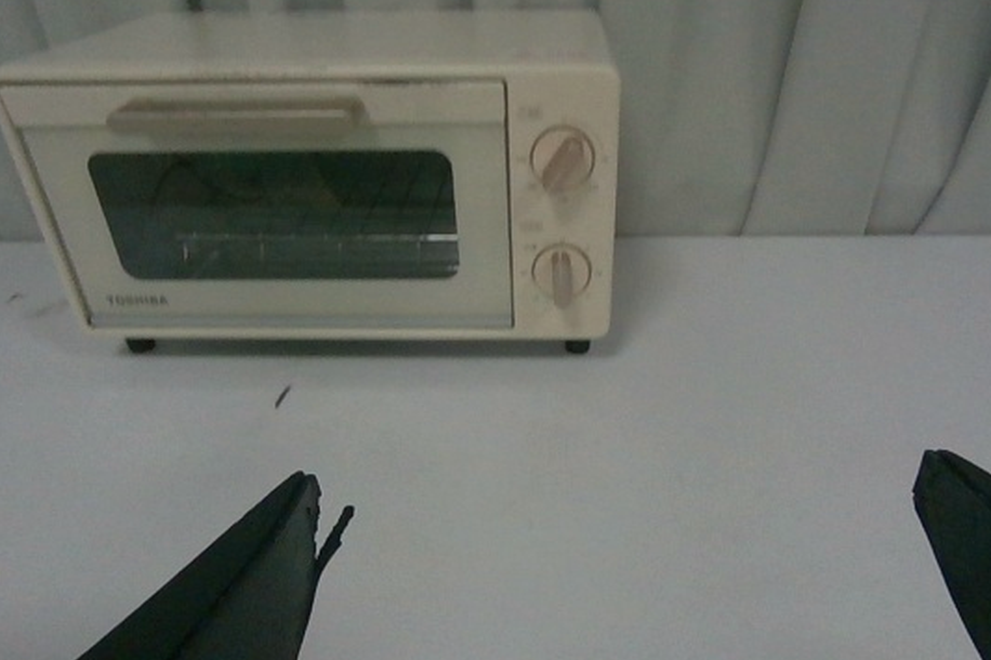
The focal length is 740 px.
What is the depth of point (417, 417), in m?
0.472
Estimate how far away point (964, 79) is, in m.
0.598
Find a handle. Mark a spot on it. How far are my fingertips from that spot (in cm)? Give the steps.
Where the fingertips would meet: pixel (587, 478), depth ≈ 10.0 cm
Handle: pixel (145, 116), depth ≈ 42.2 cm
Ahead = object depth − fingertip depth = 42.2 − 10.0 = 32.2 cm
Right of the fingertips ≈ -22.8 cm
Down from the fingertips ≈ -13.5 cm
Total distance = √(ahead² + right² + down²) = √(32.2² + (-22.8)² + (-13.5)²) = 41.7 cm
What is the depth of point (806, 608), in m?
0.352
